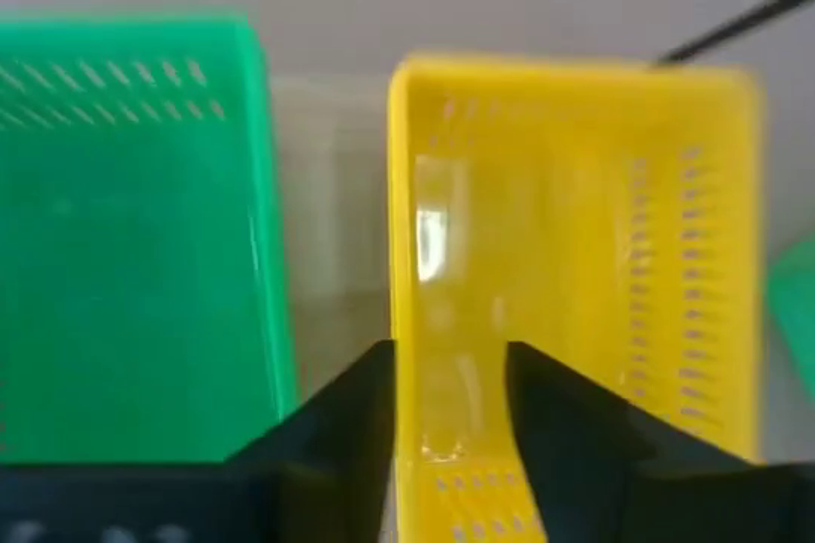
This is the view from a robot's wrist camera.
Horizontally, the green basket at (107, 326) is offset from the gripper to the left.
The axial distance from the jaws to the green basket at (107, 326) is 0.068 m.
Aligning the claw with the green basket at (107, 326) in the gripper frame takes 0.123 m left and 0.024 m down.
